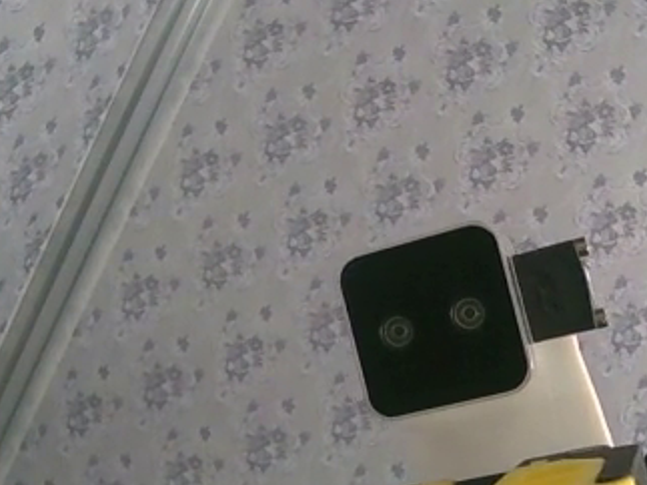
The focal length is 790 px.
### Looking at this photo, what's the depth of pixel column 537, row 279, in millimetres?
around 186 mm

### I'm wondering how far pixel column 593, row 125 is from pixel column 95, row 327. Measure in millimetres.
around 495 mm

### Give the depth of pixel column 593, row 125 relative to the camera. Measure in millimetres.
around 651 mm

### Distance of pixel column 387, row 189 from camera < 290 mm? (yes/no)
no

